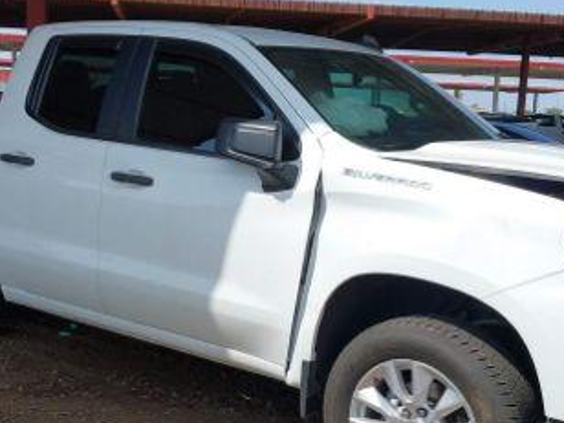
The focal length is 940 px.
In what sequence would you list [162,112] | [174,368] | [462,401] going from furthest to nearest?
[174,368], [162,112], [462,401]

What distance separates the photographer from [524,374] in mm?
3548

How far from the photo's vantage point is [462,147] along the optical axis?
4.06 meters

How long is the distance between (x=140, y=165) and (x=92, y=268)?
59 cm

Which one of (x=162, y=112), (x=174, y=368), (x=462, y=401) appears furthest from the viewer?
(x=174, y=368)

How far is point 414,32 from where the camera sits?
2773cm

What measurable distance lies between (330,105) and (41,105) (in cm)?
172

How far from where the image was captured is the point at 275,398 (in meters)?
5.25

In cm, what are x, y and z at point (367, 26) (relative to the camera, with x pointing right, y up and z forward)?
(234, 509, 2632)

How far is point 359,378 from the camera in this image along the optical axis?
3.78 metres

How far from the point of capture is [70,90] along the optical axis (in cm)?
506

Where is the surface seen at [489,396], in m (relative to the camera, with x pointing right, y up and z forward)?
(0.76, -0.67, 3.42)

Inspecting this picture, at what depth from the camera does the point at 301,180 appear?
3985mm

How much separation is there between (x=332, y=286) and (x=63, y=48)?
7.52ft

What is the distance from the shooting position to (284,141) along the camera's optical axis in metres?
4.12

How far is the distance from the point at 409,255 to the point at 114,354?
2.82 meters

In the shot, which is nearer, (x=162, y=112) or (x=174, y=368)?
(x=162, y=112)

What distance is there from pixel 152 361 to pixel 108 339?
550 mm

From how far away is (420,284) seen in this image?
12.5ft

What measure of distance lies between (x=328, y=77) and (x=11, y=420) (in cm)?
235

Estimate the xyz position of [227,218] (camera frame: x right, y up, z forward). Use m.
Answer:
(-0.24, -0.03, 4.20)

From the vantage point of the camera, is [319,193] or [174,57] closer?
[319,193]

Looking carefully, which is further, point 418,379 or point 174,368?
point 174,368
